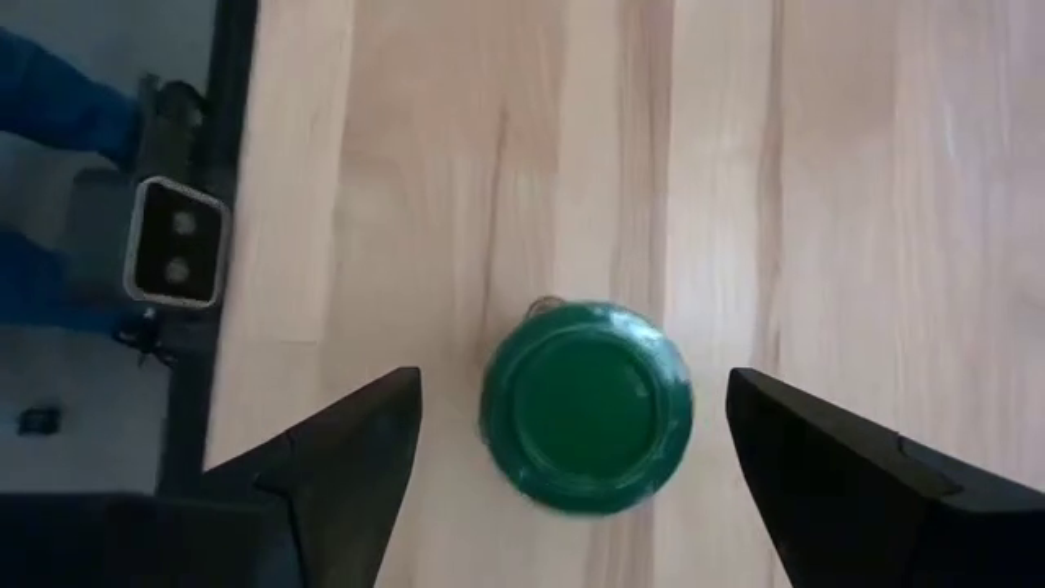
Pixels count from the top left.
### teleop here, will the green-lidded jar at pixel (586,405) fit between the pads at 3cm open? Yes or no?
no

